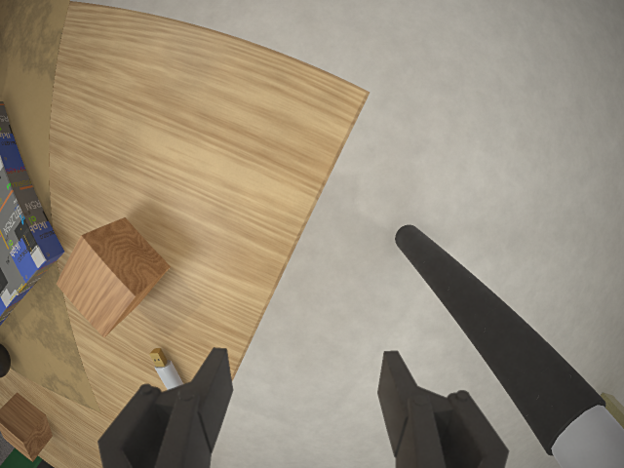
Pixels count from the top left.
end effector tip to the plug distance:
129 mm
the spot at (7, 331) lateral position vs fingertips:
left: 327 mm
the block near (110, 274) L-R distance from jaws:
left: 100 mm
gripper move to the spot at (77, 259) (L/R, U/D, F/B):
left: 123 mm, then up: 40 mm, then forward: 23 mm
lateral gap from the jaws to the cube near (26, 423):
left: 347 mm
range to the spot at (83, 386) from gripper tips:
254 mm
gripper-frame vertical shift to the cube near (26, 423):
down: 191 mm
